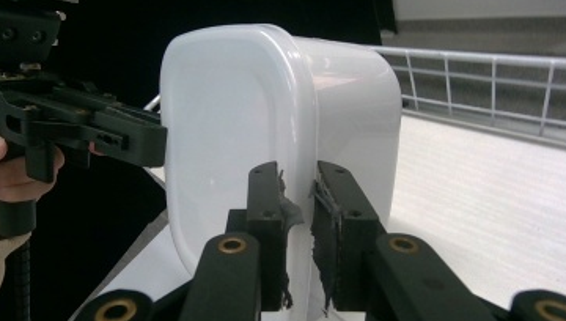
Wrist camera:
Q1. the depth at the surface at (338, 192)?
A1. 90 mm

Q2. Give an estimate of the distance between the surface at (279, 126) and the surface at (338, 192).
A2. 45 mm

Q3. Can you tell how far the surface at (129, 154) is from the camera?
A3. 194 mm

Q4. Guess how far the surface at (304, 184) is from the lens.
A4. 118 mm

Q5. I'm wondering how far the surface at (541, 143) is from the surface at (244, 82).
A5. 174 mm

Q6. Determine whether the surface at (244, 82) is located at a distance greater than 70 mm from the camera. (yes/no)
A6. yes

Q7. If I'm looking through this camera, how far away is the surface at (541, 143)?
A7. 200 mm

